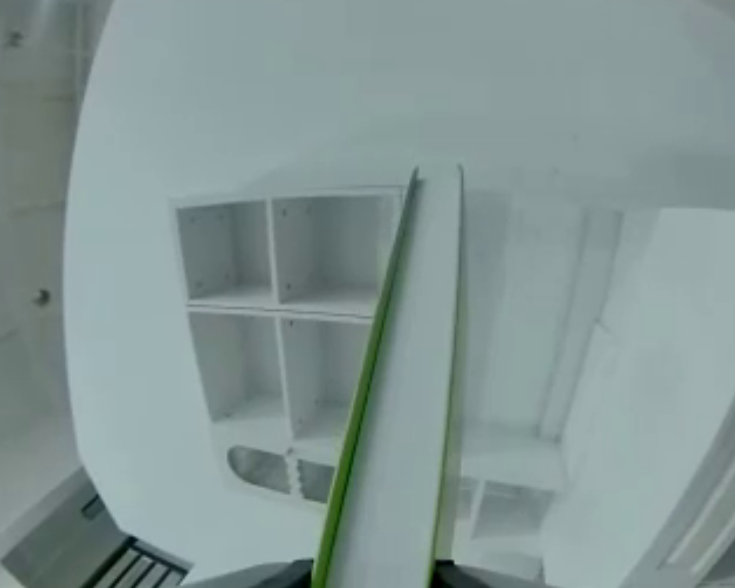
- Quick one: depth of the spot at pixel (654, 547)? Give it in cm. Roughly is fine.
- about 36 cm
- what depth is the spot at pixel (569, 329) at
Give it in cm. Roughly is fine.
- about 88 cm
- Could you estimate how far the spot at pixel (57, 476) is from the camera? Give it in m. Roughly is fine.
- about 2.72 m
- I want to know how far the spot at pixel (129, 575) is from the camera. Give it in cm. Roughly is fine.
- about 196 cm
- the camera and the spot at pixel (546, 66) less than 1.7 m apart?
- yes
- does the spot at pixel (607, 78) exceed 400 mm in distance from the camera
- yes
